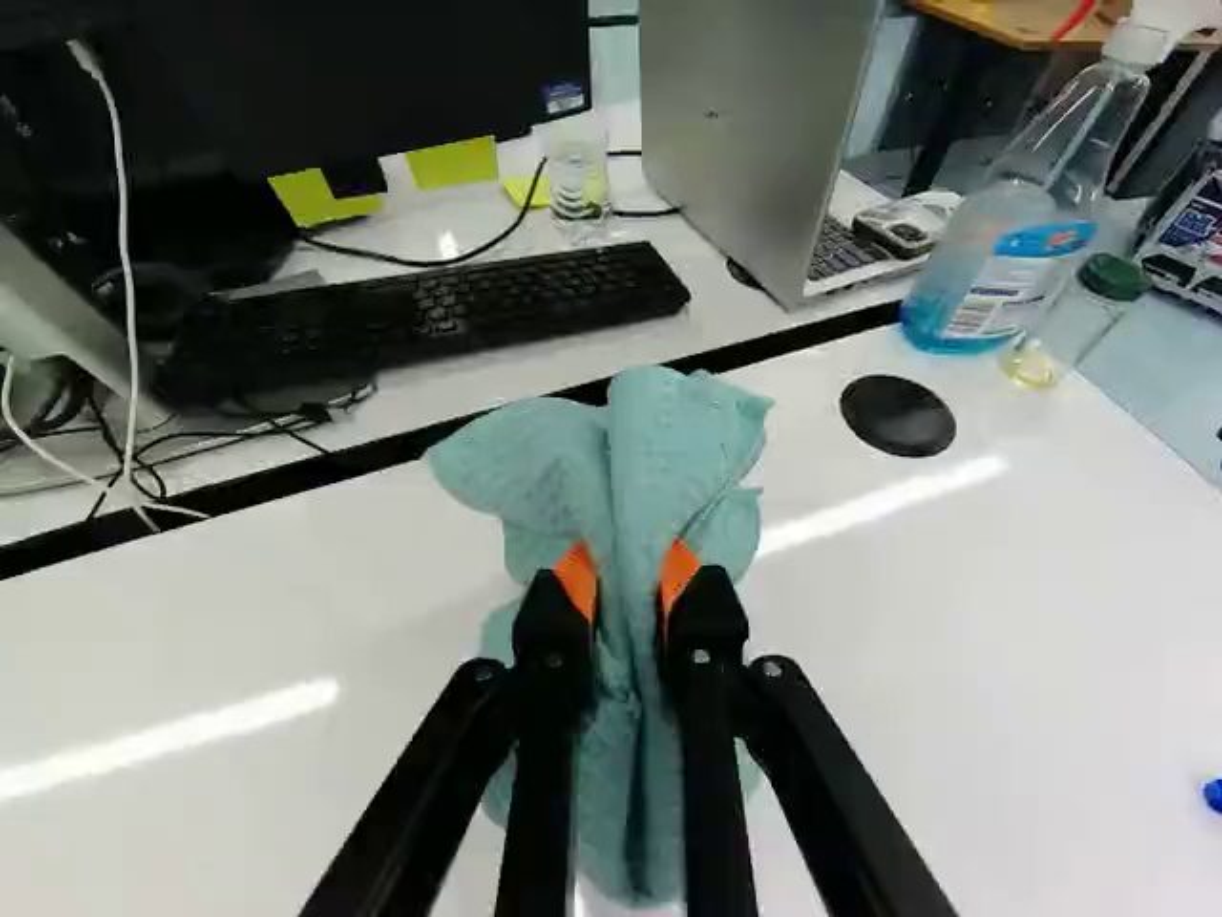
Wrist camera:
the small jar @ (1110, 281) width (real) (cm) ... 4.4
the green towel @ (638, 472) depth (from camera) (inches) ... 5.6
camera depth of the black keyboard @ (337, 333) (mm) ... 380
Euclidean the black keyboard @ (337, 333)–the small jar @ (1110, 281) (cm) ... 59.3
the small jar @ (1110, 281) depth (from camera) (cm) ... 31.5
